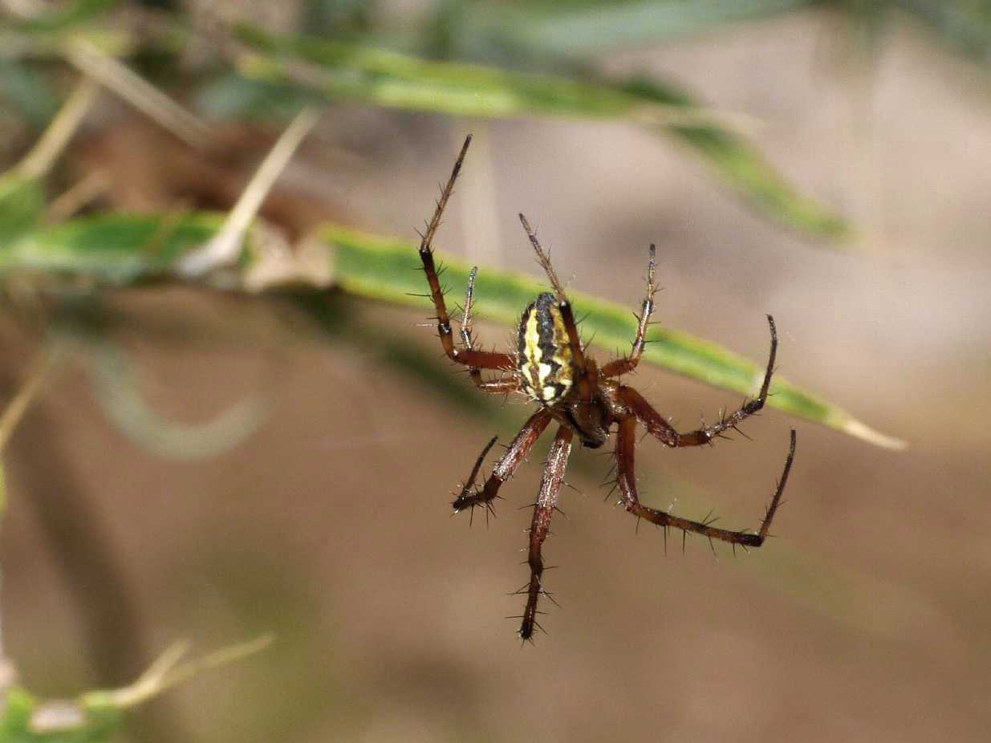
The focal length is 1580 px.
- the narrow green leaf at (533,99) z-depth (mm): 57
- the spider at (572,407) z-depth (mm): 67
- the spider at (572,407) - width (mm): 16
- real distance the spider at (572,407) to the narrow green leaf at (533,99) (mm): 15
